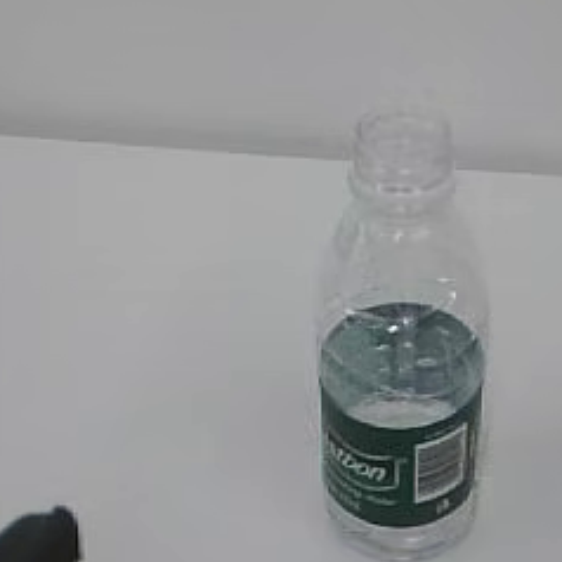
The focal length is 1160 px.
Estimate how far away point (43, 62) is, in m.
0.655
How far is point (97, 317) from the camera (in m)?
0.543
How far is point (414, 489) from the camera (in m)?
0.402
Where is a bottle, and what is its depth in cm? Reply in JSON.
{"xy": [397, 343], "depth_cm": 36.8}
